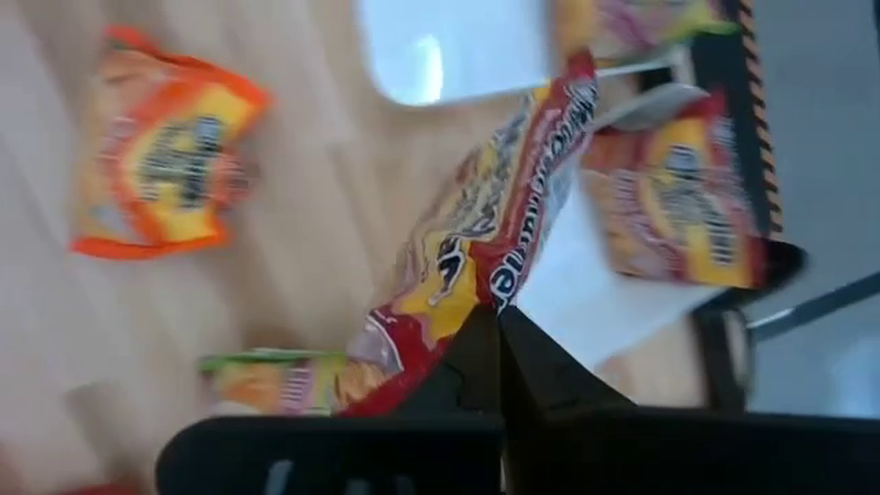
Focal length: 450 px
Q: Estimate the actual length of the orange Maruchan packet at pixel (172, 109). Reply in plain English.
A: The length of the orange Maruchan packet at pixel (172, 109) is about 135 mm.
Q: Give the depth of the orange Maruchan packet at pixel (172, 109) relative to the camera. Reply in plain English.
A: The orange Maruchan packet at pixel (172, 109) lies at roughly 268 mm from the camera.
